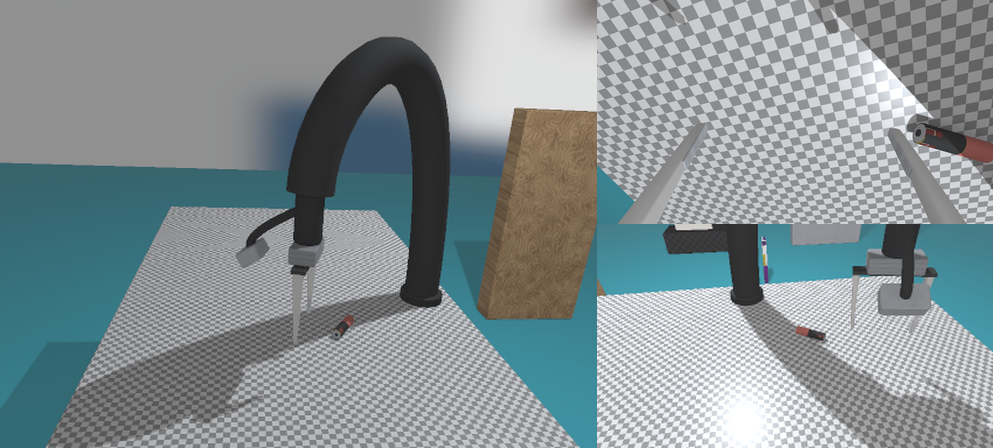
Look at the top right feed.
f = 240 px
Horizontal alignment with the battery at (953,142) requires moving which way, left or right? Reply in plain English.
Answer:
Looks like right.
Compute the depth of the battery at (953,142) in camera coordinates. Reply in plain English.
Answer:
The camera is 196 millimeters from the battery at (953,142).
